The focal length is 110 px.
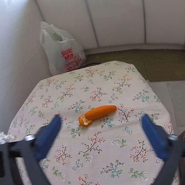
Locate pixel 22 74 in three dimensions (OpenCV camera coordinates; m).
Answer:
(-0.466, -0.108, 0.595)

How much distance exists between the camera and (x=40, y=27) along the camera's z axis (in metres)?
0.684

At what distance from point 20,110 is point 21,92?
0.219 meters

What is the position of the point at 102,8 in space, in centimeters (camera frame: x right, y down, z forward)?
(5.6, -59.3, 59.4)

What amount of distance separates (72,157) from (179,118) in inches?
21.61

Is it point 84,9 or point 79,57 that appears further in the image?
point 79,57

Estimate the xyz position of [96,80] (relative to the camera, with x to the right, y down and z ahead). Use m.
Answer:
(0.015, -0.044, 0.390)

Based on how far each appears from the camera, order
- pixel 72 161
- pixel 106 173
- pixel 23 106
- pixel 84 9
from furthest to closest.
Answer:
pixel 84 9, pixel 23 106, pixel 72 161, pixel 106 173

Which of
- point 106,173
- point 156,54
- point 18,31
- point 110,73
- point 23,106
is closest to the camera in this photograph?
point 106,173

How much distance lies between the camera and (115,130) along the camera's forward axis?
0.260 meters

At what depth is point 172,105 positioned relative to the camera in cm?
48.1

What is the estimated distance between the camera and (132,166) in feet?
0.629

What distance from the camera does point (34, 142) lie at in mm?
74

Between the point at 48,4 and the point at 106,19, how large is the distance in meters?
0.494

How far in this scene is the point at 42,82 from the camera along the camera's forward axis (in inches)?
19.21

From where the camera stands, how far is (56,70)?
808 mm

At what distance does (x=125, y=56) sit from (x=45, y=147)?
34.98 inches

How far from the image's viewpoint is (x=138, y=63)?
29.56 inches

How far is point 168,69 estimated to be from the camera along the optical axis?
62.9 cm

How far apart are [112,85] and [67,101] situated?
16.4 cm

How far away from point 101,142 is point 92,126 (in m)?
0.053

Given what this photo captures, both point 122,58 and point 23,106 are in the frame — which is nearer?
point 23,106

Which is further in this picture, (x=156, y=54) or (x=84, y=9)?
(x=156, y=54)
